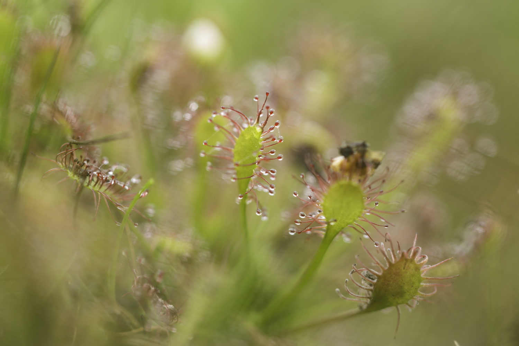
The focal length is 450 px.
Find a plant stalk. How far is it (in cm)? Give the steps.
Pixel: (120, 236)
Edge pixels: (110, 295), (150, 179)
Apparent size = sqrt((150 - 110)**2 + (295 - 179)**2) = 123 px
Actual size ~ 1.6 cm
Distance from the camera = focal length * actual size / apparent size = 450 * 1.6 / 123 = 5.9 cm
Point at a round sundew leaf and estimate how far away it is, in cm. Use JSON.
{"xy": [247, 154], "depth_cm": 5.9}
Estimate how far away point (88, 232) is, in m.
0.069
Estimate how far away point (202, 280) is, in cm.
7.5
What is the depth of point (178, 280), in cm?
7.2
